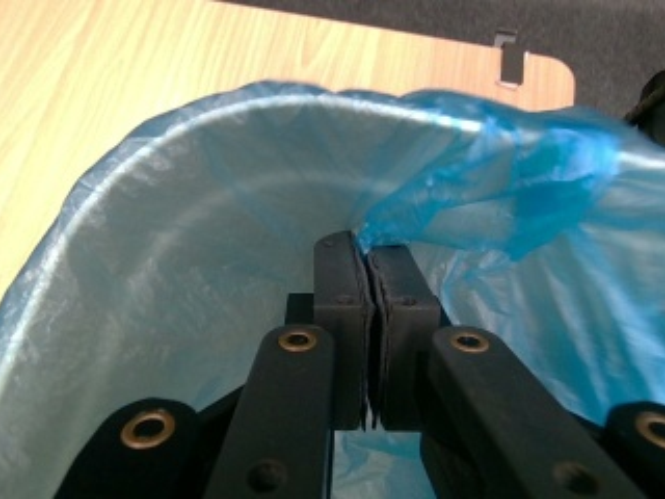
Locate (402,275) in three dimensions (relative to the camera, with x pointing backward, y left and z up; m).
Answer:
(-0.097, -0.015, -0.006)

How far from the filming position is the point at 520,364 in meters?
0.069

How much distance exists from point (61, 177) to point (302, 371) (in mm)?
409

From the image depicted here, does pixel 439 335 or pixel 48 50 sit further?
pixel 48 50

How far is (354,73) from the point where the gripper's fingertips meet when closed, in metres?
0.362

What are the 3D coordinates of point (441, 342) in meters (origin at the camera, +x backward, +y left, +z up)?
(-0.074, -0.018, -0.015)

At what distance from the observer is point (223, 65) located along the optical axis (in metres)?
0.429

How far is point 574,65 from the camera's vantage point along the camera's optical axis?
3.831 ft

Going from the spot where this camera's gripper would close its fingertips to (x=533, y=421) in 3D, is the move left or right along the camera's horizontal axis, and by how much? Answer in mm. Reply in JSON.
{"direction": "right", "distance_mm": 19}

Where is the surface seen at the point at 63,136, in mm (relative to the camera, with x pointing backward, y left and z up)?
(-403, 246, 104)

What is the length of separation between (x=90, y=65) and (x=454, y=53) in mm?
351

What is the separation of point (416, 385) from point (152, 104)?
409 mm

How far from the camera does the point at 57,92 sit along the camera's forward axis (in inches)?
16.38

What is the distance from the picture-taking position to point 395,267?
104mm

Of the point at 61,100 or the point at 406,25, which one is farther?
the point at 406,25

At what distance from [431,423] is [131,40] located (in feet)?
1.568

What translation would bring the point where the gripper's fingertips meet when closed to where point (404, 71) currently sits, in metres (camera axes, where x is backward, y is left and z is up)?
(-0.317, -0.062, 0.177)

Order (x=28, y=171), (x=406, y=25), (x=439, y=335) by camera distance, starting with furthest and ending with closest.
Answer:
(x=406, y=25) > (x=28, y=171) > (x=439, y=335)

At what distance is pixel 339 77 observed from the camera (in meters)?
0.429

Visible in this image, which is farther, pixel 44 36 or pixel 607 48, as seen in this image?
pixel 607 48

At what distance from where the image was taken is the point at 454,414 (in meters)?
0.065

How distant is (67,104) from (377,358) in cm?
44.1

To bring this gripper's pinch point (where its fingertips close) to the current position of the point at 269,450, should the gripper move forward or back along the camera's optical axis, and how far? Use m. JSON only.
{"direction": "back", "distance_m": 0.063}

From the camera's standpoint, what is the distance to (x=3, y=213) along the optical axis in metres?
0.380

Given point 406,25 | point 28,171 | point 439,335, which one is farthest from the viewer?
point 406,25

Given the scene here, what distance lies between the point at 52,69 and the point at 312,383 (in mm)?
487

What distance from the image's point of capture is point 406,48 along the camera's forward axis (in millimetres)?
439
